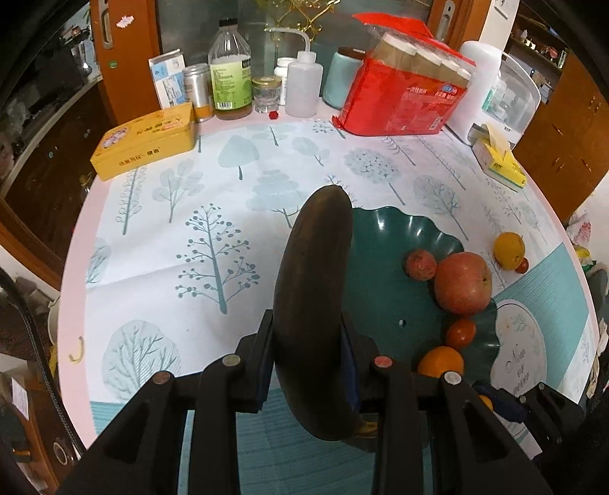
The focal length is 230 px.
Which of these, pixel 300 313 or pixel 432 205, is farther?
pixel 432 205

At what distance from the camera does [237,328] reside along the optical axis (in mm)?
194

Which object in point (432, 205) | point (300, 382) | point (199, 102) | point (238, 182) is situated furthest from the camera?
point (199, 102)

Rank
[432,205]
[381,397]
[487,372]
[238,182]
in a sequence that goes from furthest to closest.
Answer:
1. [432,205]
2. [238,182]
3. [487,372]
4. [381,397]

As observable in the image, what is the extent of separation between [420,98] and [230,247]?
0.39 metres

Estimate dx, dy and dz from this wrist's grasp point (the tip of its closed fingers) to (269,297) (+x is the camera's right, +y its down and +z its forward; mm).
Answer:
(-30, 1, 80)

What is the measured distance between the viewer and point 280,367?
9.8cm

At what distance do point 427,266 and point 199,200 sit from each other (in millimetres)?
265

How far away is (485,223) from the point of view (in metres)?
0.30

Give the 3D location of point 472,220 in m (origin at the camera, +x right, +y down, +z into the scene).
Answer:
(0.269, -0.060, 0.297)

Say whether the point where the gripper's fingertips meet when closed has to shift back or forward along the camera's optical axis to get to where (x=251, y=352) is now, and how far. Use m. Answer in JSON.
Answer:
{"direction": "back", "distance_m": 0.046}

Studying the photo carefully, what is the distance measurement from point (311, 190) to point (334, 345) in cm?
22.0

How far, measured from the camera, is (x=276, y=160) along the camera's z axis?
1.001 ft

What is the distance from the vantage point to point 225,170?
0.29 metres

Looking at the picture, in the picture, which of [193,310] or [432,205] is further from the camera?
[432,205]

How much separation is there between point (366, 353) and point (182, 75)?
0.47 metres

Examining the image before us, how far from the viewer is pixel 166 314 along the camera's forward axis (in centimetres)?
19.1

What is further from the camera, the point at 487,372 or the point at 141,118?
the point at 141,118

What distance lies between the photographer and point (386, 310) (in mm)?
208

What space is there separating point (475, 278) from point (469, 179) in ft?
0.99

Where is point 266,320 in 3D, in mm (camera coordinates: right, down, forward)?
(-17, 30, 107)

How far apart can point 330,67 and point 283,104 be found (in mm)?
129

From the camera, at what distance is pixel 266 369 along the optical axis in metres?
0.08

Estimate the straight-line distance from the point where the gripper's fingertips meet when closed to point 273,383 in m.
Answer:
0.09

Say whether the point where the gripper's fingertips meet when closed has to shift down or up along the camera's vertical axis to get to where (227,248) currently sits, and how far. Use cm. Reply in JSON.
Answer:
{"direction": "up", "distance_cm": 4.5}

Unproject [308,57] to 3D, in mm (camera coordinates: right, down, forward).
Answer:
(9, -334, 284)

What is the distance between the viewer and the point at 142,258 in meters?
0.21
